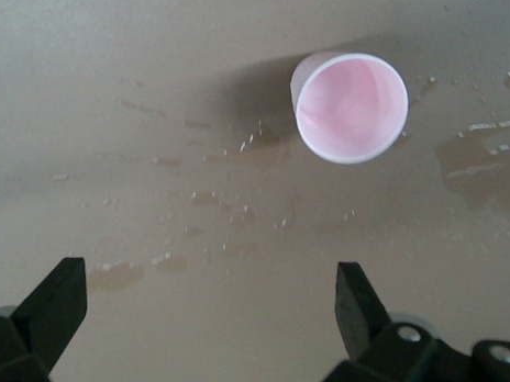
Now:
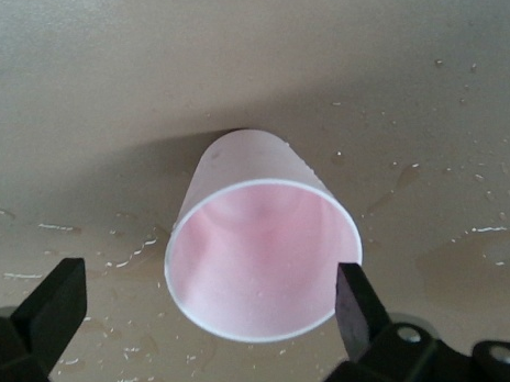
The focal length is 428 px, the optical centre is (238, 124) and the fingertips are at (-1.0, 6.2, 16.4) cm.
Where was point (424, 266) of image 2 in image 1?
[441, 154]
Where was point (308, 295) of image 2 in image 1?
[371, 140]
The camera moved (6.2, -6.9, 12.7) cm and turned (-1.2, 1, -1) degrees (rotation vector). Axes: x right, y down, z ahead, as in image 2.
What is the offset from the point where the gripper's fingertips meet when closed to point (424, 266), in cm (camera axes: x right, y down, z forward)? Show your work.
Same point in image 1: (441, 154)
Lens distortion: small
With the camera's turn undone = (441, 154) rotated by (1.2, -1, 1) degrees = (431, 148)
Disparity in y = 148 − 266 = -118 px
Pixels from centre = 148 − 124 = 24 px
Depth = (focal length × move down − pixels from centre × move ahead) ÷ disparity = (428 × (-6.9) − 24 × 12.7) ÷ (-118) = (-2953.2 − 304.8) ÷ (-118) = -3258 ÷ (-118) = 27.6 cm
Right of the camera ≈ 12.1 cm
Down from the camera ≈ 9.3 cm
Offset = (right, down, depth) − fingertips = (12.1, 9.3, 27.6) − (-1.0, 6.2, 16.4) = (13.1, 3.1, 11.2) cm
Is that point where the fingertips would close? no
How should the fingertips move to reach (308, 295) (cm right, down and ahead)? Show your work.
Same point in image 1: (371, 140)
Lens distortion: small
With the camera's turn undone = (371, 140) rotated by (1.2, -1, 1) degrees = (363, 133)
Disparity in y = 133 − 295 = -162 px
Pixels from centre = 133 − 124 = 9 px
Depth = (focal length × move down − pixels from centre × move ahead) ÷ disparity = (428 × (-6.9) − 9 × 12.7) ÷ (-162) = (-2953.2 − 114.3) ÷ (-162) = -3067.5 ÷ (-162) = 18.9 cm
Right of the camera = (x − centre x) × depth ÷ focal length = (308 − 238) × 18.9 ÷ 428 = 3.1 cm
Down from the camera = (y − centre y) × depth ÷ focal length = (295 − 124) × 18.9 ÷ 428 = 7.6 cm
Offset = (right, down, depth) − fingertips = (3.1, 7.6, 18.9) − (-1.0, 6.2, 16.4) = (4.1, 1.4, 2.5) cm
Is that point where the fingertips would close? no
